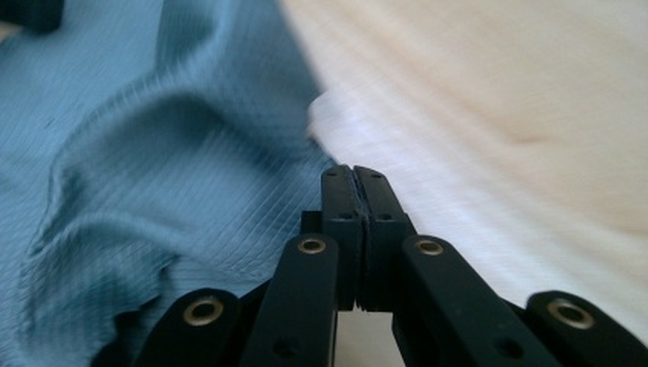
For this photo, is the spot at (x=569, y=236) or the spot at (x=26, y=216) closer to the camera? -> the spot at (x=26, y=216)
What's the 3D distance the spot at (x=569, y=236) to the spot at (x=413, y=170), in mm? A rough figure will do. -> 64 millimeters
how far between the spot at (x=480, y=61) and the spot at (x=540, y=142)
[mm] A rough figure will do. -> 45 millimeters
